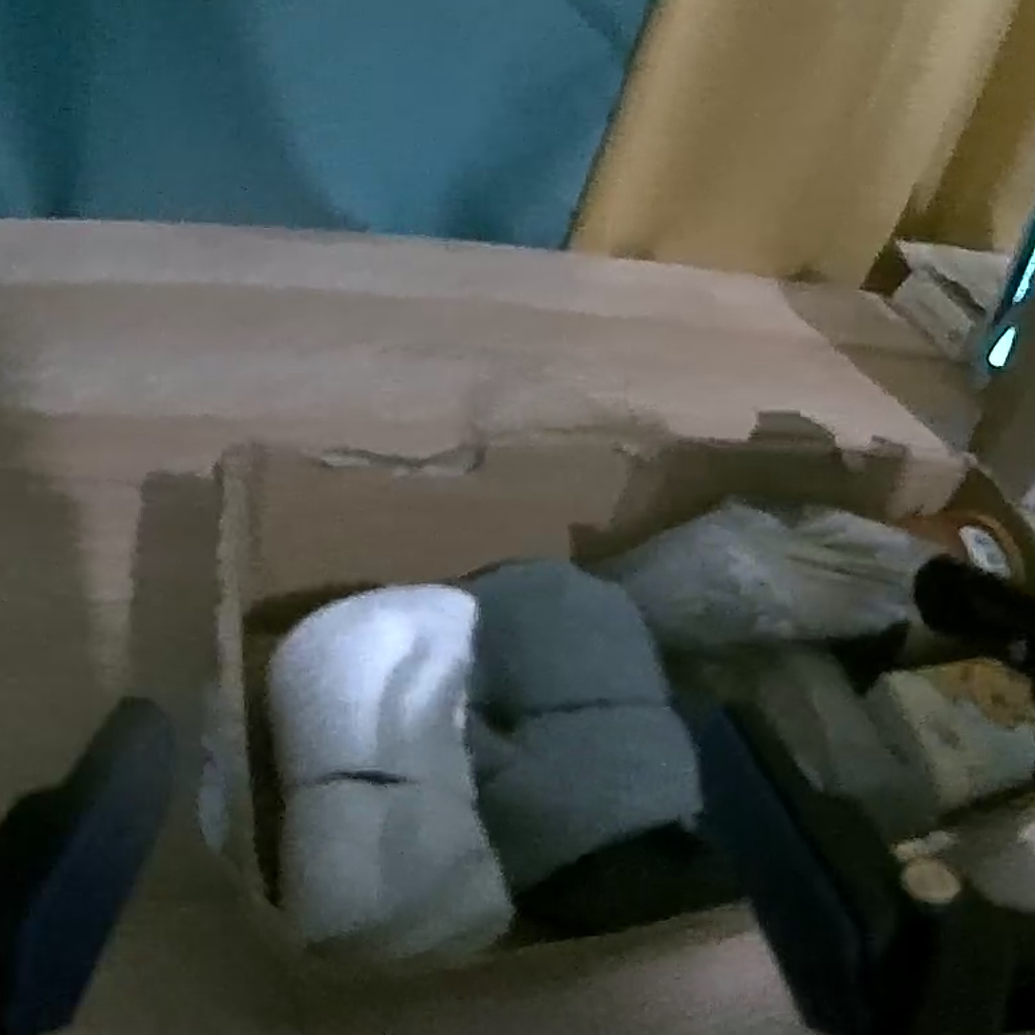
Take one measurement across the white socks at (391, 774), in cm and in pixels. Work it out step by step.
Actual size ~ 4.0 cm
Endpoints: (282, 787), (472, 765)
Apparent size = sqrt((472 - 282)**2 + (787 - 765)**2) = 191 px
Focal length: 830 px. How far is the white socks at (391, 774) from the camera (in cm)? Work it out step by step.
Depth = focal length * actual size / apparent size = 830 * 4.0 / 191 = 17.4 cm
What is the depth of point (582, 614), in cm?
20.7
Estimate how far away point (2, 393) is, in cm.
29.1
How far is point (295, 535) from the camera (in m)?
0.207
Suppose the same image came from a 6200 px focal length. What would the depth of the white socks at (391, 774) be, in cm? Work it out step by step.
Depth = focal length * actual size / apparent size = 6200 * 4.0 / 191 = 129.8 cm
